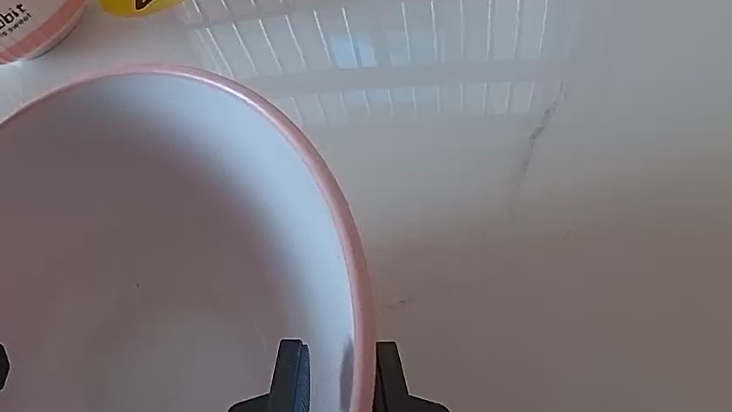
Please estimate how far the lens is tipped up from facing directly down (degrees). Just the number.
28
